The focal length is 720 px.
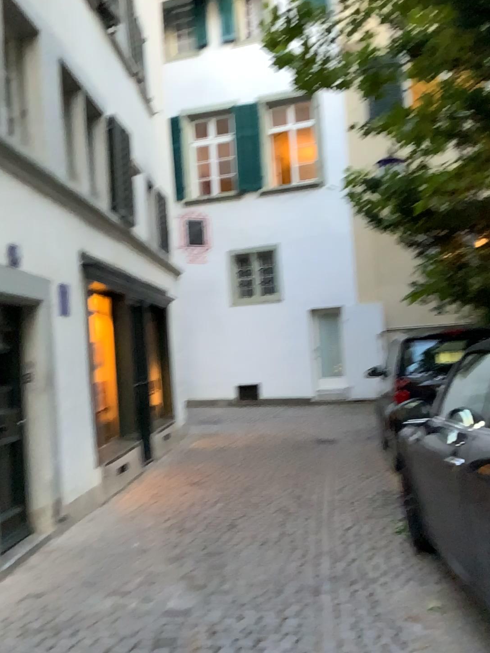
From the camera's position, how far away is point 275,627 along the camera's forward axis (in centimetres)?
366

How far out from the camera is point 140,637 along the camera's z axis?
140 inches

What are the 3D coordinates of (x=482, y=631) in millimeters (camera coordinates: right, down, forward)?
(1109, 1423, 3357)

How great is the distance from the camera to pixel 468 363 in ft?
12.0

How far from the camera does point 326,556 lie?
4798mm

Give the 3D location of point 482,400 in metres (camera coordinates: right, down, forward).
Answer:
(1.06, 0.33, 3.23)

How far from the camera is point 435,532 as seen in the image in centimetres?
405

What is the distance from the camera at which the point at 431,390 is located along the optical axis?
427cm

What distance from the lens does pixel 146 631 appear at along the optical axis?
3642 mm

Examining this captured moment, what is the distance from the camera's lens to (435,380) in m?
4.24

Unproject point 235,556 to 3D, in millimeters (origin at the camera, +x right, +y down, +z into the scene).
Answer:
(-68, 1581, 4942)

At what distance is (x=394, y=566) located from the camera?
4.47 m
